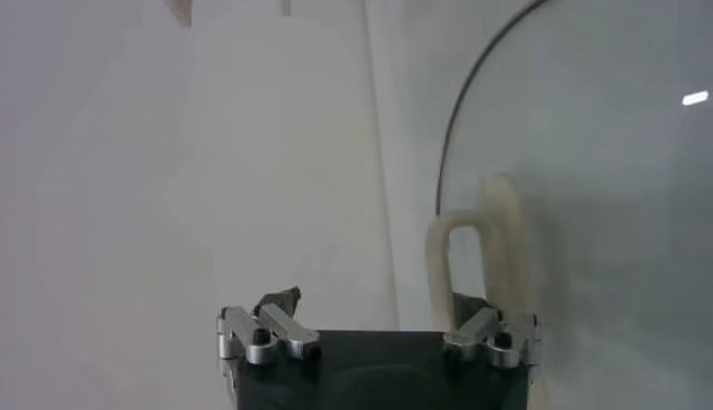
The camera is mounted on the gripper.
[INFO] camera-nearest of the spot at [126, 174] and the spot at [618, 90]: spot at [618, 90]
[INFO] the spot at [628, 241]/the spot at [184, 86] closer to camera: spot at [628, 241]
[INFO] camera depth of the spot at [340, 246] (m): 0.53
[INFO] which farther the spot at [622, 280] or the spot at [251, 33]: spot at [251, 33]
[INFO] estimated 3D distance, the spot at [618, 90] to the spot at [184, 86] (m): 0.50
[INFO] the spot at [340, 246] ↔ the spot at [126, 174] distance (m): 0.30
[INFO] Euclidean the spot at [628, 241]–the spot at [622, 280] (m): 0.02
